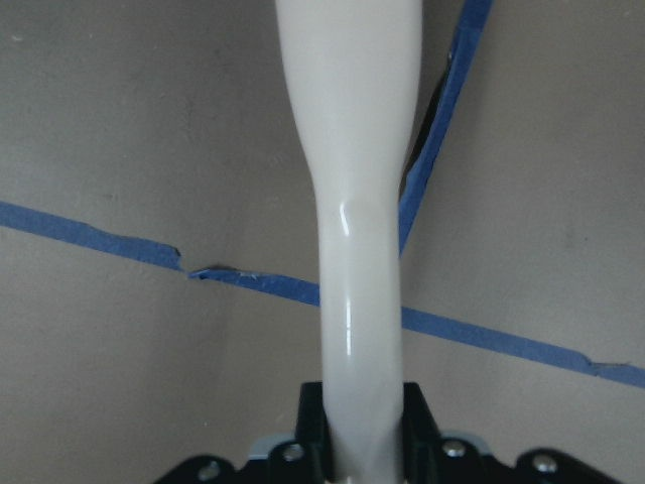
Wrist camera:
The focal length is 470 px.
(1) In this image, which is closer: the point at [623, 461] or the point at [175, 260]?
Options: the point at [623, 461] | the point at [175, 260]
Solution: the point at [175, 260]
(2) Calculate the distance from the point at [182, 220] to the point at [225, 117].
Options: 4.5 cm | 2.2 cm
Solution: 4.5 cm
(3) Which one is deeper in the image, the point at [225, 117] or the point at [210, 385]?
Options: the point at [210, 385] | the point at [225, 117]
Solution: the point at [210, 385]
